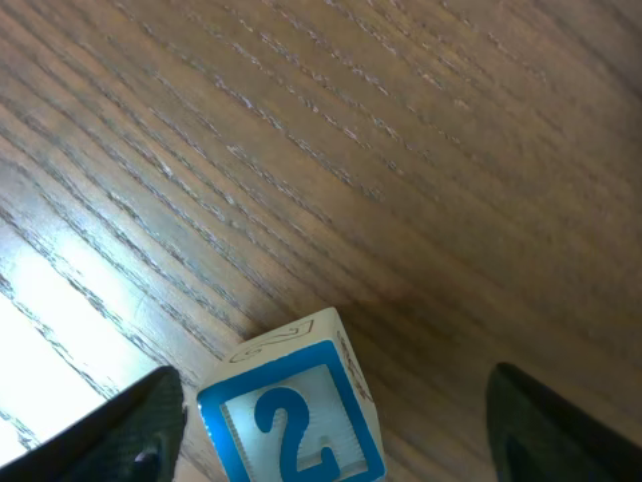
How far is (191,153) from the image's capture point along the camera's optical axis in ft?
0.370

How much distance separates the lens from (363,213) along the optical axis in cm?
11.1

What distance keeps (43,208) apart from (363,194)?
3.33 inches

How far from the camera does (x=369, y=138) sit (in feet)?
0.362

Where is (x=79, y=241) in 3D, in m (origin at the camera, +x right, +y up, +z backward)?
(-0.064, 0.000, -0.115)

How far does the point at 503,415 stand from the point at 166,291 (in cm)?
8.5

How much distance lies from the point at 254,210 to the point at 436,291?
5.1 centimetres

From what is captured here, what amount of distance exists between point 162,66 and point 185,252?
4.8 cm

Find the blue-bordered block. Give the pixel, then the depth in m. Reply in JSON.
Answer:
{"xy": [292, 427], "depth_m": 0.083}

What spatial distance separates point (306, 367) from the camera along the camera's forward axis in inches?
3.26

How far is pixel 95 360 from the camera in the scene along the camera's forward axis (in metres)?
0.117

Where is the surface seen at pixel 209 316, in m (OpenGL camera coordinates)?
(-0.029, -0.020, -0.115)

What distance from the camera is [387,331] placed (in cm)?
11.2

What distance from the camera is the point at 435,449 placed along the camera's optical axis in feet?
0.372

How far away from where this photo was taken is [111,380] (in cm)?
11.7
